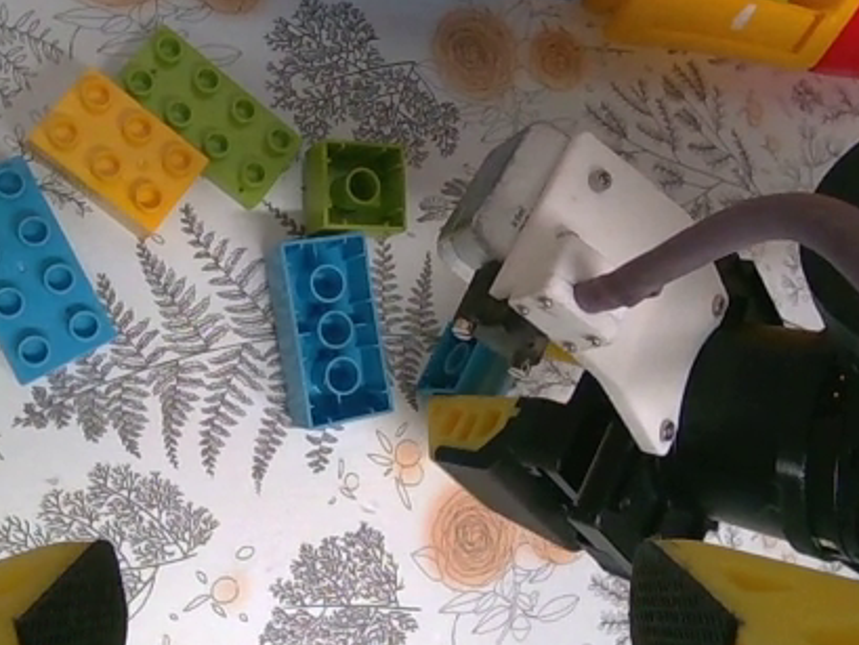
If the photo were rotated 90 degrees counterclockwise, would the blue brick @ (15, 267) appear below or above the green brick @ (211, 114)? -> below
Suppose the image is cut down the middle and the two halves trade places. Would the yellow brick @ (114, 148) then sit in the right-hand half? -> yes
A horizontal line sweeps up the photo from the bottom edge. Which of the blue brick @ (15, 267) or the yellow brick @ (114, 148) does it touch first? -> the blue brick
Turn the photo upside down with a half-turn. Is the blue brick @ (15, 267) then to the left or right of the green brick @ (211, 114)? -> right
